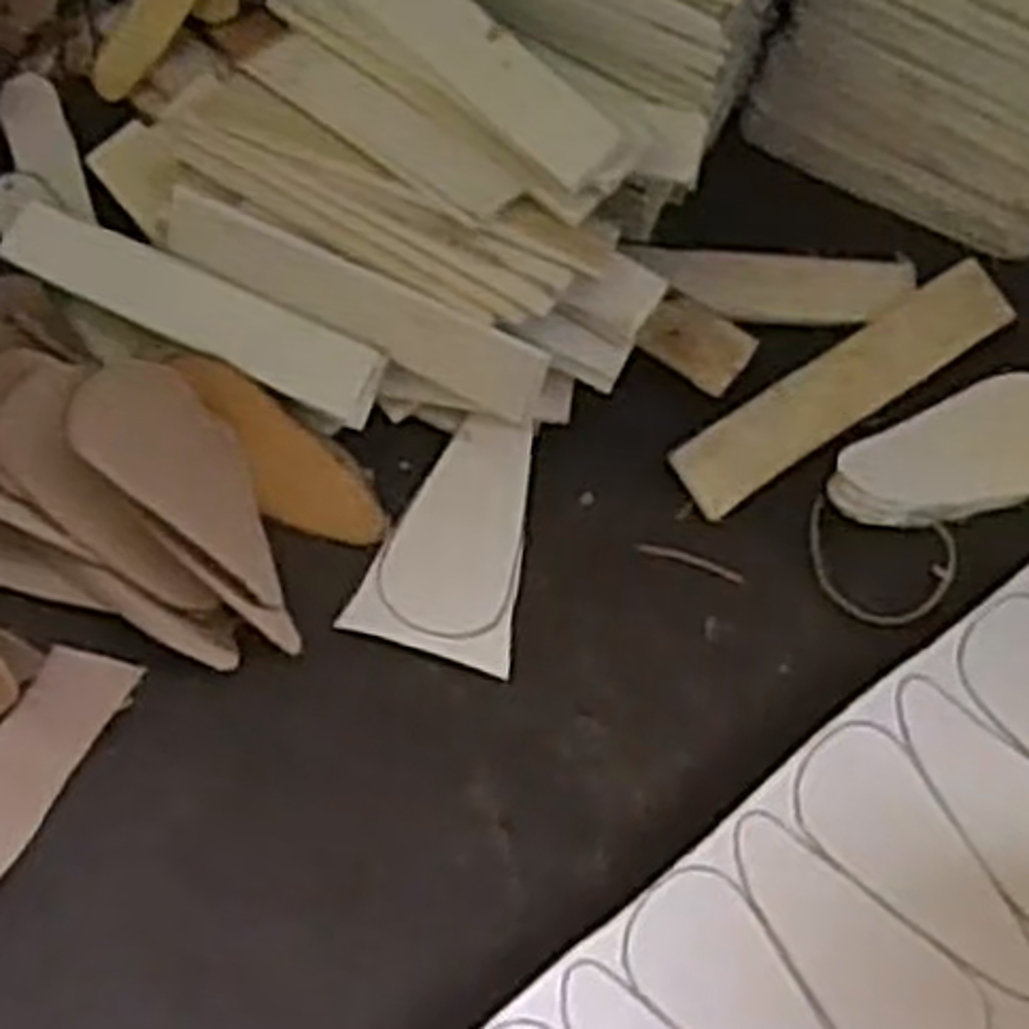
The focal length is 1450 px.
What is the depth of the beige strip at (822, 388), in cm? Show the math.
Edge pixels: (687, 490), (995, 282)
Physical span ≈ 10.0 cm
Span in pixels = √((995 − 687)² + (490 − 282)²) = 372 px
Depth = focal length × physical span ÷ span in pixels = 1450 × 10.0 ÷ 372 = 39.0 cm
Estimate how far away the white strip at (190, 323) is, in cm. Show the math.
Edge pixels: (11, 221), (374, 400)
Physical span ≈ 10.5 cm
Span in pixels = √((374 − 11)² + (400 − 221)²) = 405 px
Depth = focal length × physical span ÷ span in pixels = 1450 × 10.5 ÷ 405 = 37.6 cm
